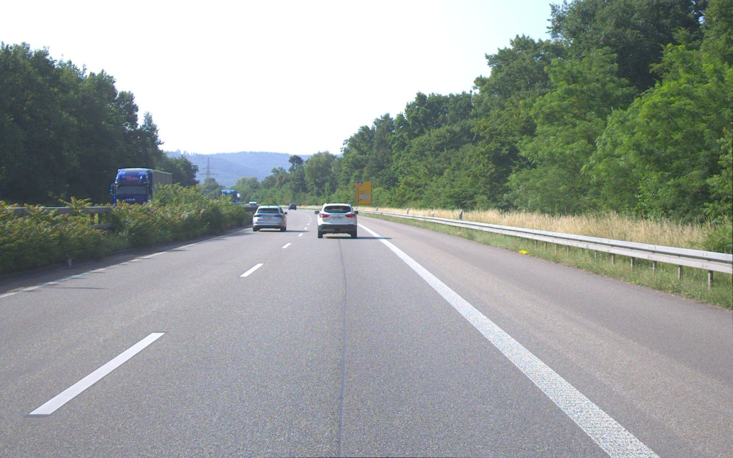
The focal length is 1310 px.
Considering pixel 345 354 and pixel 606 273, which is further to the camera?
pixel 606 273

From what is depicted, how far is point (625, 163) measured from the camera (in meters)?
55.2

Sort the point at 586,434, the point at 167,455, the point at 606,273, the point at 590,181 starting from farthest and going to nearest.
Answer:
1. the point at 590,181
2. the point at 606,273
3. the point at 586,434
4. the point at 167,455

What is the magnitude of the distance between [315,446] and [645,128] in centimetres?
4548

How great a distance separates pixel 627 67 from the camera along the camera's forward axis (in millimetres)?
73494

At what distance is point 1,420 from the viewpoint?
9201 millimetres

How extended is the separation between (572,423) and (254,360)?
4236mm

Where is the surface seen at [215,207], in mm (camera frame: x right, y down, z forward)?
(-7194, -822, 63383)

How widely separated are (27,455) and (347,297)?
44.4 feet

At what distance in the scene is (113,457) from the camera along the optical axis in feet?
26.0

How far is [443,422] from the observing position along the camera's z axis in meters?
9.30

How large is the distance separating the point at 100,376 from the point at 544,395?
3874 millimetres

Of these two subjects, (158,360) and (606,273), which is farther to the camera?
(606,273)

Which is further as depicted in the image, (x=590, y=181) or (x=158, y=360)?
(x=590, y=181)

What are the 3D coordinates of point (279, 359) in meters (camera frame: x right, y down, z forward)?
(-0.83, 1.32, 12.85)

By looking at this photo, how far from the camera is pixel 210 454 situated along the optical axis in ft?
26.2

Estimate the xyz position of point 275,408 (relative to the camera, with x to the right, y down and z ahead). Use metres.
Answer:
(-0.67, 1.38, 9.86)

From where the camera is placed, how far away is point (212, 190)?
229ft

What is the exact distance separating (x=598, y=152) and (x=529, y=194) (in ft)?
22.6

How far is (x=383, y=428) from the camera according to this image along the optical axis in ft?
29.4

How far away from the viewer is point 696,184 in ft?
159

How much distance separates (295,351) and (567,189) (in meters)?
54.2

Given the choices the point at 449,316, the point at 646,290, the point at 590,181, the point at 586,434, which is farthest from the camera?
the point at 590,181
